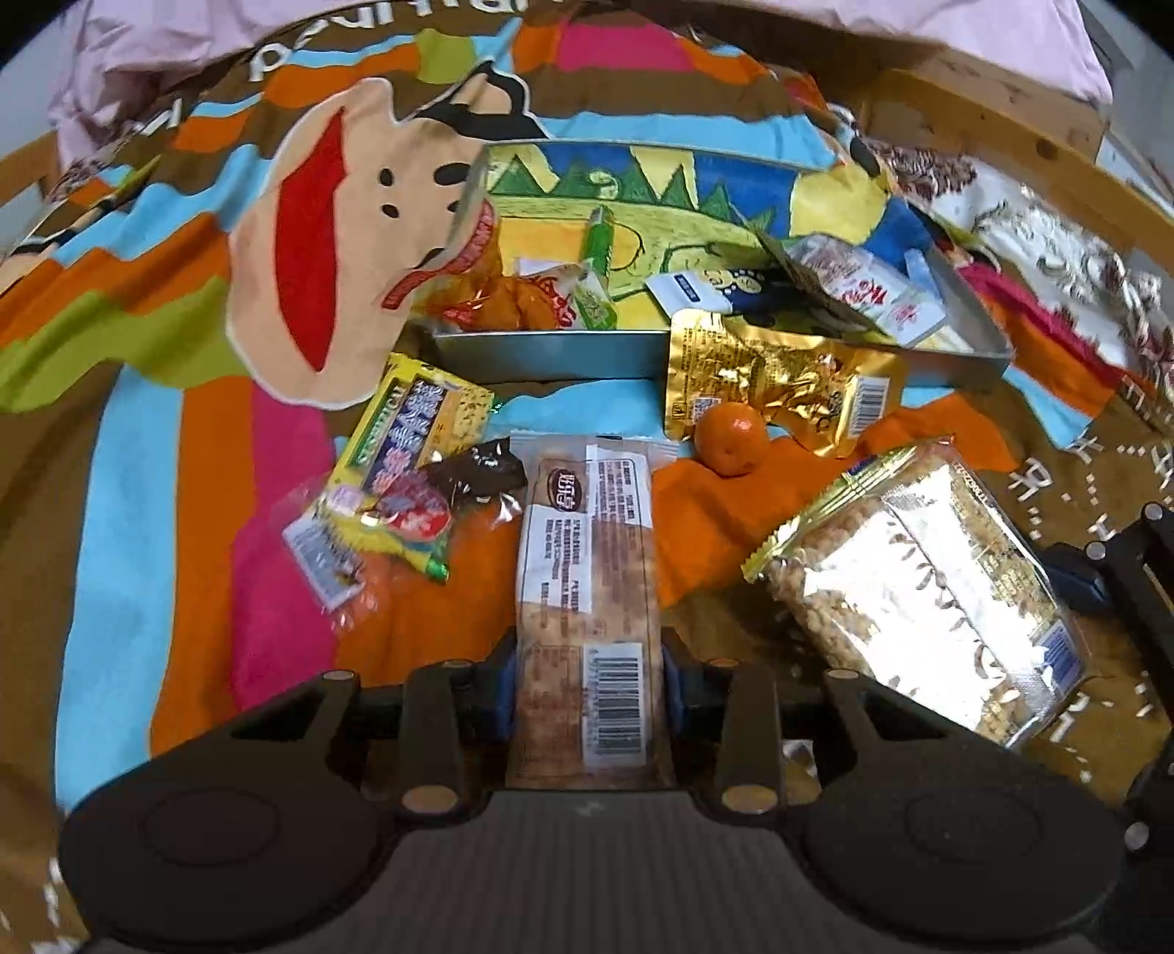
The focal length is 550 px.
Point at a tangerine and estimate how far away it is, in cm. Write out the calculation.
Position in the image: (731, 439)
Opposite edges: (693, 439), (770, 439)
Size in pixels = 770 - 693 = 77 px
Real size ≈ 3.5 cm
Depth = focal length × real size / size in pixels = 550 × 3.5 / 77 = 25.0 cm
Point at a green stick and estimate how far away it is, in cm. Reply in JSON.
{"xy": [599, 243], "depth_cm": 31.6}
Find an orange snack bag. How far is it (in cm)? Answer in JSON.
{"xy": [507, 301], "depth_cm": 25.1}
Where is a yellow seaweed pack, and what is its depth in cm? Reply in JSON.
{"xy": [419, 441], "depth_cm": 21.4}
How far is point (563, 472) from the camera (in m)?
0.165
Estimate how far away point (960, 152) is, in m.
0.456
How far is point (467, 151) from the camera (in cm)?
36.7
